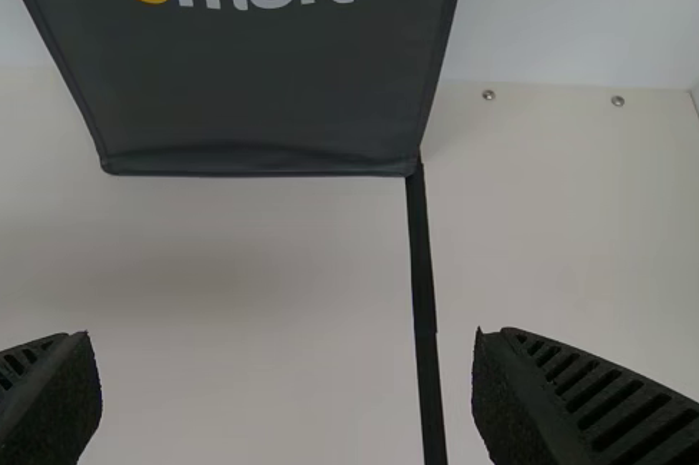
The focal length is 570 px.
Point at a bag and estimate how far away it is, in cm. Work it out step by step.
Location: (202, 70)
Endpoints: (60, 71), (439, 71)
Apparent size = 439 - 60 = 379 px
Physical size ≈ 29.0 cm
Distance from the camera = focal length × physical size / apparent size = 570 × 29.0 / 379 = 43.6 cm
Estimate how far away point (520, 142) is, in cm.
56.5
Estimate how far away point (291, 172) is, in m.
0.528
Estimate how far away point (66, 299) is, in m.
0.470
